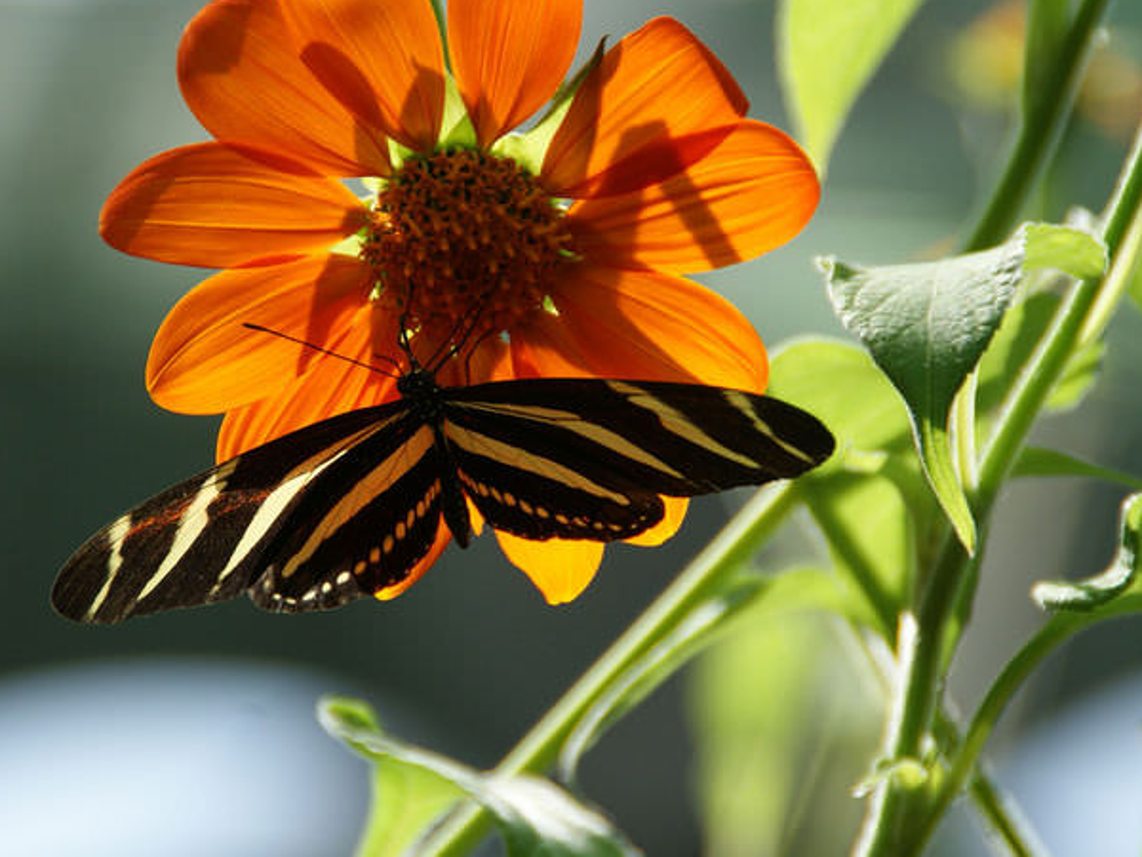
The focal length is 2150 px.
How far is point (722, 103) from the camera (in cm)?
20.7
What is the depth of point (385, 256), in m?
0.240
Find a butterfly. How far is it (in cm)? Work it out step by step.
Position in the image: (429, 482)
Edges: (63, 568), (817, 419)
Span in pixels = sqrt((817 - 63)^2 + (568 - 419)^2) = 769 px
Physical span ≈ 7.9 cm
Depth = focal length * physical span / span in pixels = 2150 * 7.9 / 769 = 22.1 cm
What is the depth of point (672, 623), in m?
0.235
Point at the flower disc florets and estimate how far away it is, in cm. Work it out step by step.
Position in the image: (465, 240)
Edges: (366, 237), (571, 244)
Span in pixels = sqrt((571 - 366)^2 + (244 - 237)^2) = 205 px
Physical span ≈ 2.3 cm
Depth = focal length * physical span / span in pixels = 2150 * 2.3 / 205 = 24.1 cm
